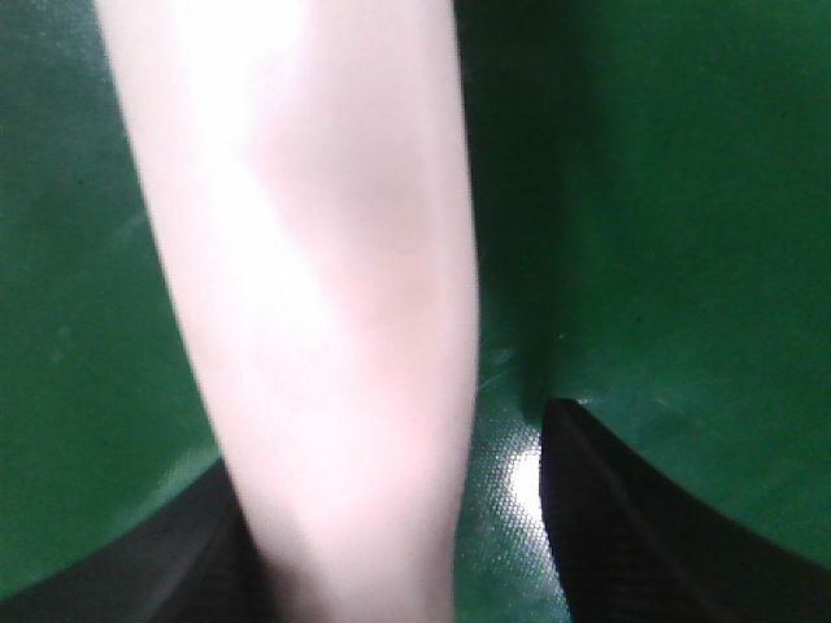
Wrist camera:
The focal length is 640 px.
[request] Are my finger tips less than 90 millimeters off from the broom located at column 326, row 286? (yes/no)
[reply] yes
